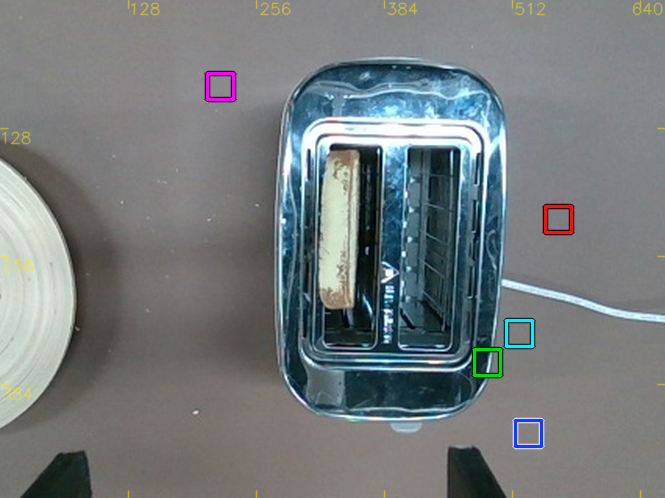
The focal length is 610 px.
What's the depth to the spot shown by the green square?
0.425m.
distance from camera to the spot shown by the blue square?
0.620m.
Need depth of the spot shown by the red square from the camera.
0.591m.
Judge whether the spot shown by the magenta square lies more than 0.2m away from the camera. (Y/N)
Y.
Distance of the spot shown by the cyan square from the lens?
0.606m.
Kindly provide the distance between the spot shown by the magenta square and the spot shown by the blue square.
0.459m.
